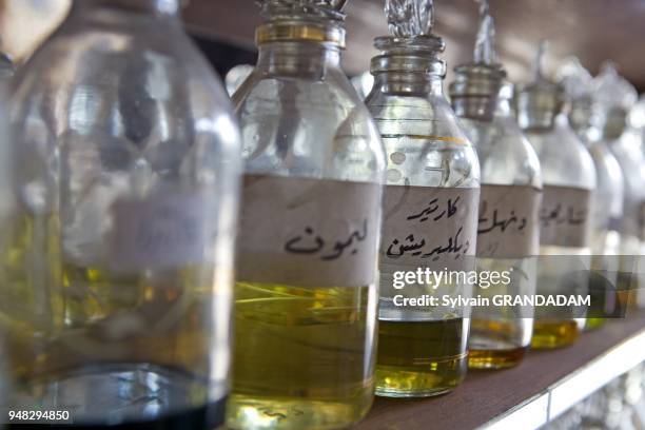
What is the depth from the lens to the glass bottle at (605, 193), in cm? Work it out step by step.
Edge pixels: (576, 58), (604, 323)
Real size parallel to the image plane ≈ 30.3 cm
Apparent size = √((604 − 576)² + (323 − 58)²) = 266 px
Focal length ≈ 750 px
Depth = focal length × real size ÷ apparent size = 750 × 30.3 ÷ 266 = 85.4 cm
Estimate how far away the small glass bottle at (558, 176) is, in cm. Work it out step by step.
Edge pixels: (544, 43), (563, 347)
Real size parallel to the image plane ≈ 28.9 cm
Apparent size = √((563 − 544)² + (347 − 43)²) = 305 px
Depth = focal length × real size ÷ apparent size = 750 × 28.9 ÷ 305 = 71.1 cm
